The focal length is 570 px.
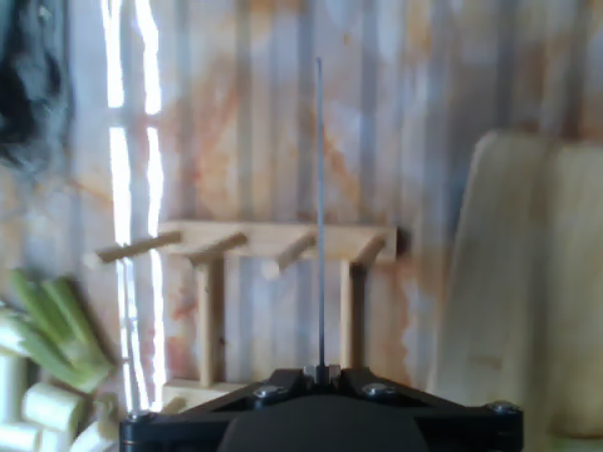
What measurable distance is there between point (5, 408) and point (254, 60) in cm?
29.5

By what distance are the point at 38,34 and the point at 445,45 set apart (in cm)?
25.7

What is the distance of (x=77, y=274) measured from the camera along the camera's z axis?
405 millimetres

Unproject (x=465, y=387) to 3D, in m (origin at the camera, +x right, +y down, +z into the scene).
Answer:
(0.100, 0.098, 0.341)

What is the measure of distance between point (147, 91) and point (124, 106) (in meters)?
0.019

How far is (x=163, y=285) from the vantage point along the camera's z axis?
1.287 feet

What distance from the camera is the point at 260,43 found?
0.353 metres

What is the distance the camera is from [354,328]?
0.368 m

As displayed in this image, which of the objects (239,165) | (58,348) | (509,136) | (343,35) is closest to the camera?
(509,136)

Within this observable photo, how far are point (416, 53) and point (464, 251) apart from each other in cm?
12.1

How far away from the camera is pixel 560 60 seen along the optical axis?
317 millimetres

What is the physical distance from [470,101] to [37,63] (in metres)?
0.273

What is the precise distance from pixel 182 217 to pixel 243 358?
0.103 metres

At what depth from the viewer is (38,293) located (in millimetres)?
396

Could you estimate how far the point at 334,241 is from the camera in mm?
362

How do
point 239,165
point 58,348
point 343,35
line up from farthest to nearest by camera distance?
point 58,348 → point 239,165 → point 343,35

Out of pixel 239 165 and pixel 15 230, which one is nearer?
pixel 239 165

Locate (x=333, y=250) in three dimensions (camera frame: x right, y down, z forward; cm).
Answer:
(2.1, 1.6, 36.3)

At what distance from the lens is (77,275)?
1.329 feet

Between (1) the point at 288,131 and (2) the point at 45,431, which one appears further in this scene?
(2) the point at 45,431

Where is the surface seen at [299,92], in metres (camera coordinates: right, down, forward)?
(-0.001, -0.083, 0.352)

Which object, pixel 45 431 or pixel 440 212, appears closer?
pixel 440 212

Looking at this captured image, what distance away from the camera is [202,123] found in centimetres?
36.9
